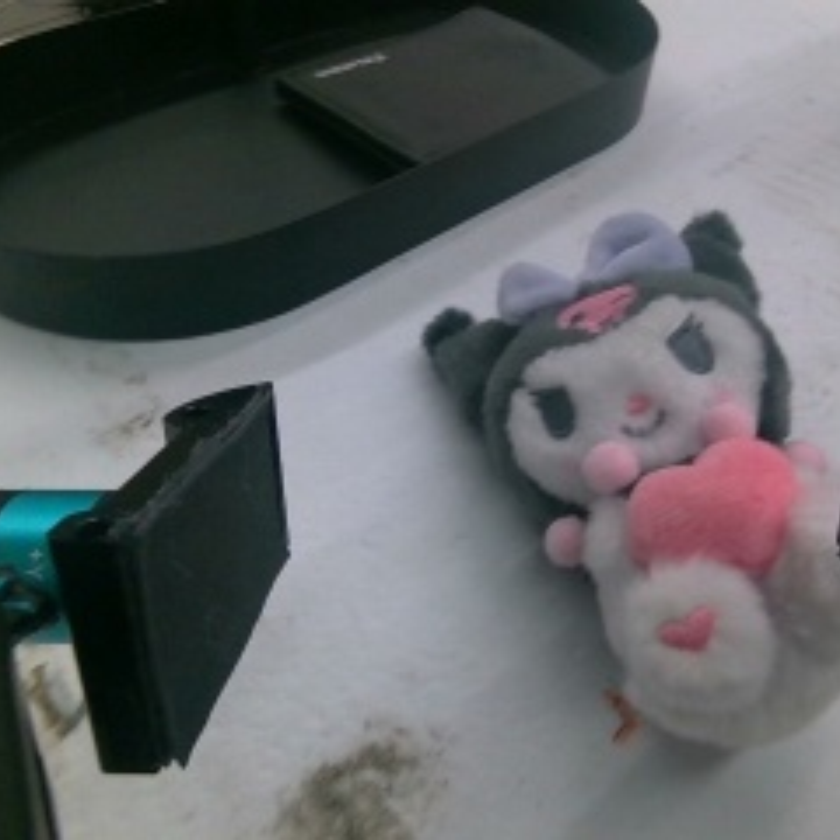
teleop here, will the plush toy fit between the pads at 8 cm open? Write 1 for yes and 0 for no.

1

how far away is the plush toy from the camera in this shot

14.9 cm

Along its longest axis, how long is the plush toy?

10.2 cm

